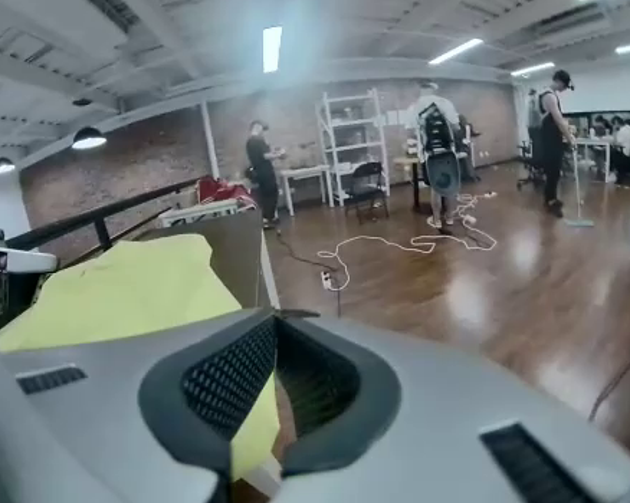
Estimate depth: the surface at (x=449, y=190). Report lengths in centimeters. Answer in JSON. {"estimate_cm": 204}
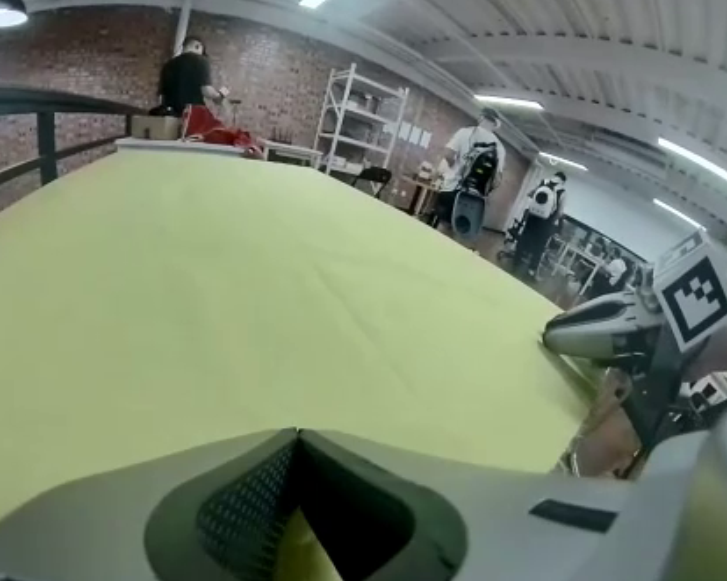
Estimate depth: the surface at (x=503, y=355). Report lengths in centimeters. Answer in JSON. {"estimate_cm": 25}
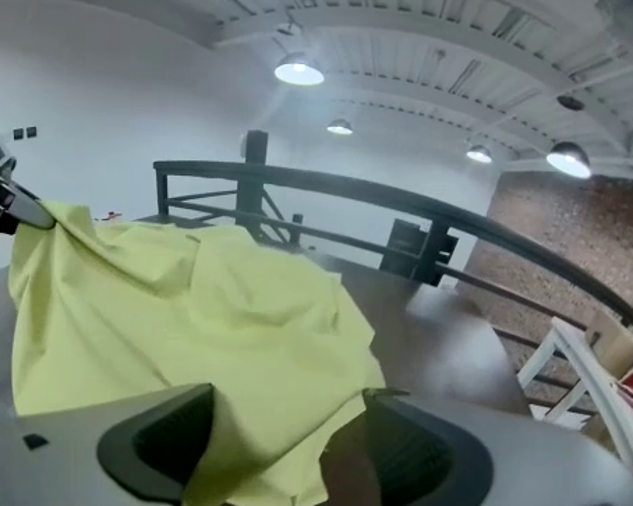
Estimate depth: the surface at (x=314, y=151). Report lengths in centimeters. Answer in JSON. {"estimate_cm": 560}
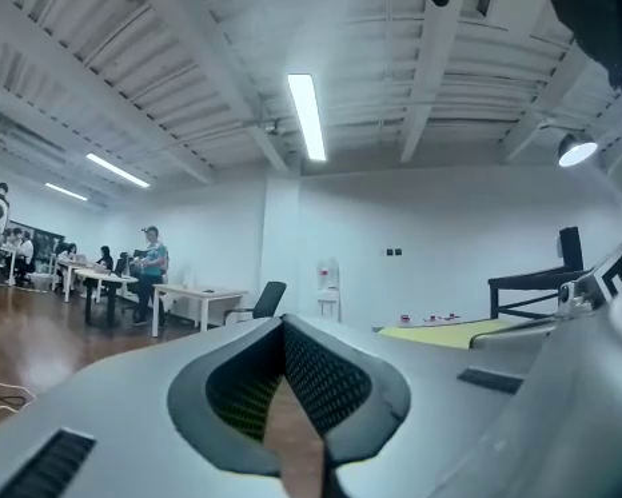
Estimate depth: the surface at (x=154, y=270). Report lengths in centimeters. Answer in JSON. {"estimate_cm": 268}
